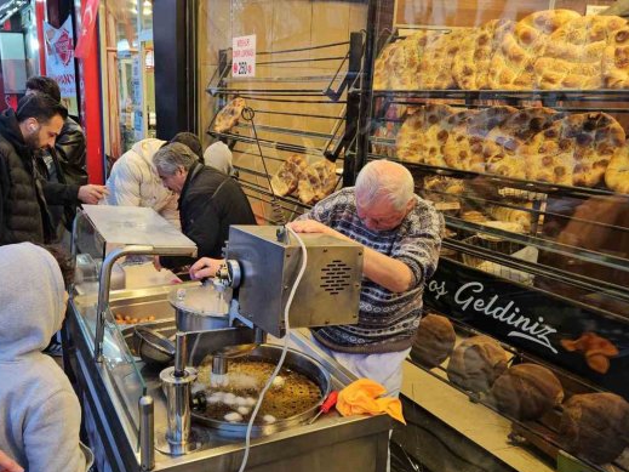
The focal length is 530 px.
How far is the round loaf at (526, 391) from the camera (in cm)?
209.6
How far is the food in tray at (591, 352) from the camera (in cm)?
187.5
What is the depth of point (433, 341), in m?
2.549
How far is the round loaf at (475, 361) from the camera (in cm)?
233.4
